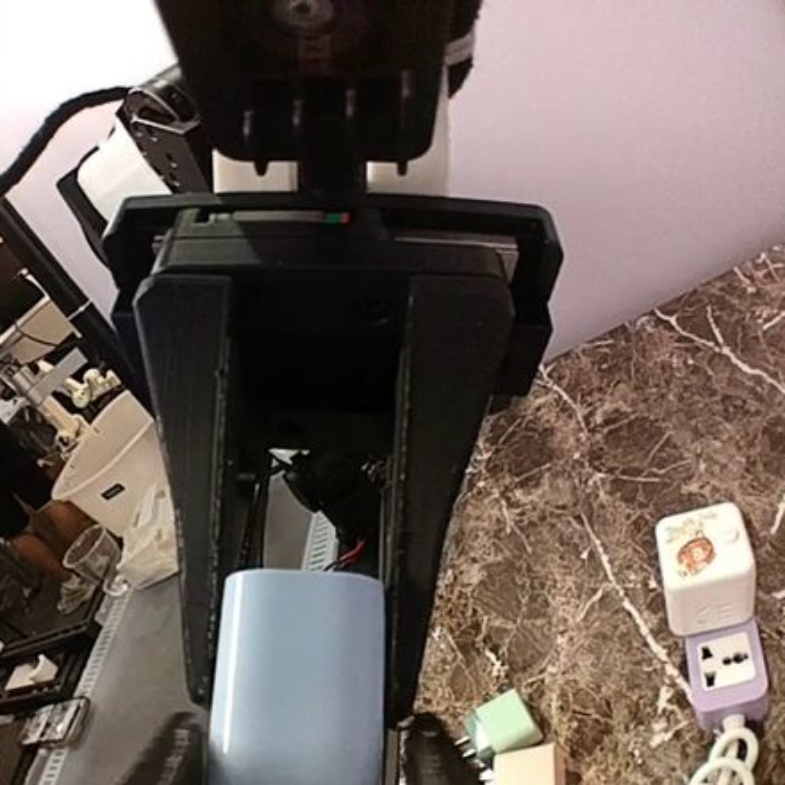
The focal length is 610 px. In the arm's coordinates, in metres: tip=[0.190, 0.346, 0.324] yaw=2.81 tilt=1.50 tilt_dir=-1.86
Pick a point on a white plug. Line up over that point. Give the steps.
White plug: at (707, 562)
Spot straight below the gripper: (306, 740)
Error right in the image ≈ 0.123 m
Error up in the image ≈ 0.159 m
Image right, in the arm's axes = (cos(yaw), sin(yaw)) = (cos(2.81), sin(2.81)) = (-0.946, 0.326)
Image up, in the arm's axes = (-sin(yaw), cos(yaw)) = (-0.326, -0.946)
Move = error right × image right + error up × image up = 0.123 × (-0.946, 0.326) + 0.159 × (-0.326, -0.946) = (-0.168, -0.110) m
Target = tip + move = (0.190, 0.346) + (-0.168, -0.110) = (0.022, 0.236) m
Length of the move = √((-0.168)² + (-0.110)²) = 0.201 m
Lined up before moving (within 0.02 m)? 0.201 ≥ 0.02, so no
